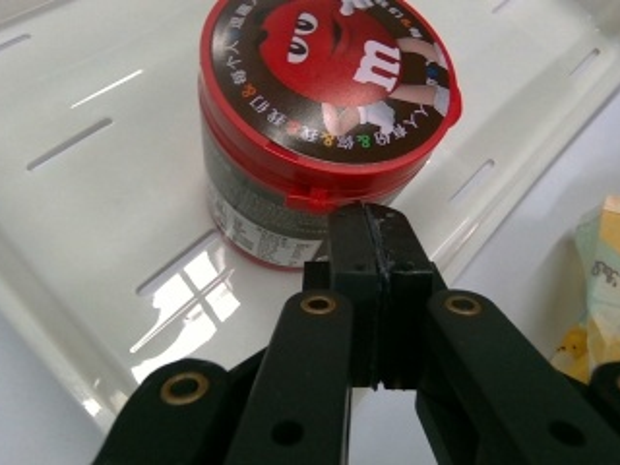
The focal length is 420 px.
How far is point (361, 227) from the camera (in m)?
0.09
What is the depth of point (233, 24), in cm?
9.9
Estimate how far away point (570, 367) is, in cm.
15.9
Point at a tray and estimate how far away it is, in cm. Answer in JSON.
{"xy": [61, 188], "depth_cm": 15.4}
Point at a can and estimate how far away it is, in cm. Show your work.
Pixel: (332, 95)
Opposite edges: (202, 133), (444, 133)
Size in pixels = 444 - 202 = 242 px
True size ~ 6.2 cm
Depth = focal length * true size / size in pixels = 420 * 6.2 / 242 = 10.8 cm
